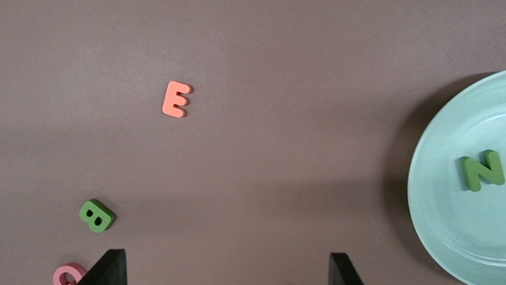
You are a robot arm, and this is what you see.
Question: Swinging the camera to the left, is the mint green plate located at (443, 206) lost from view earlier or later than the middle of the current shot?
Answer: Earlier.

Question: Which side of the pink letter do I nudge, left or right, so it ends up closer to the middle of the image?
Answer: Left.

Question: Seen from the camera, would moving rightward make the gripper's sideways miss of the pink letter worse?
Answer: Yes.

